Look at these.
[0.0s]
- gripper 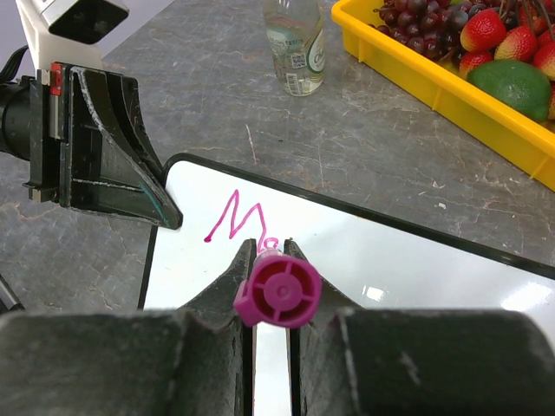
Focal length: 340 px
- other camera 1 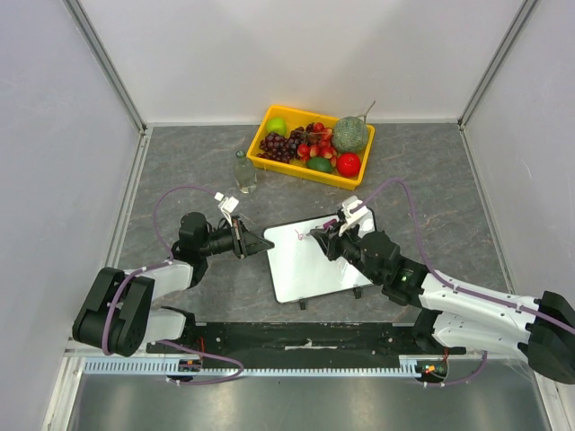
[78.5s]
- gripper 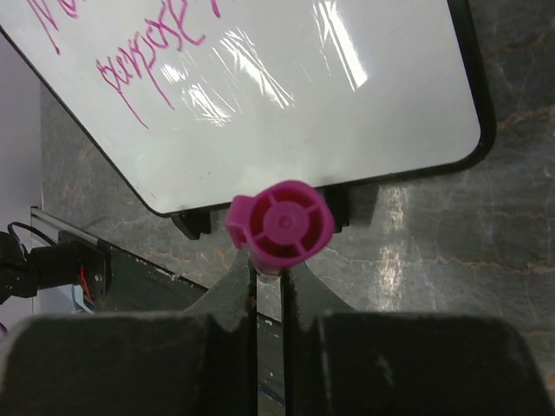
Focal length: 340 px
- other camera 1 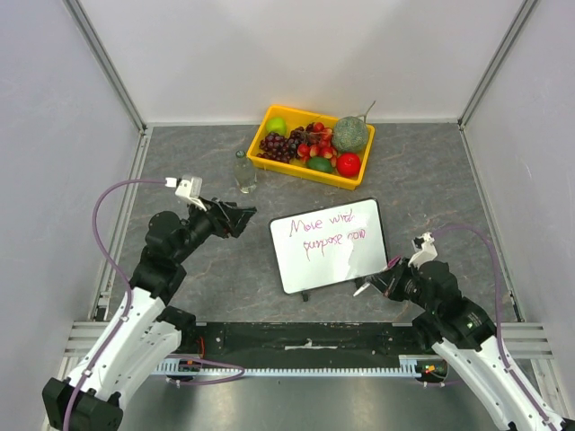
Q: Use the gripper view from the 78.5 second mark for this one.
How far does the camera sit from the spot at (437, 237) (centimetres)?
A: 18.9 cm
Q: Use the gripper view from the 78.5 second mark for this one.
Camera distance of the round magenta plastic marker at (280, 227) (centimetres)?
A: 5.9 cm
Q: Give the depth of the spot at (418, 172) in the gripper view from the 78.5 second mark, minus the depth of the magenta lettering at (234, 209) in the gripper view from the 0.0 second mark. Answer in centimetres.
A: -5.7 cm
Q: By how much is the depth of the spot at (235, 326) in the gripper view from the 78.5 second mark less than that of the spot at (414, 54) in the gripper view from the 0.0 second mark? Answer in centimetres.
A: 29.4 cm
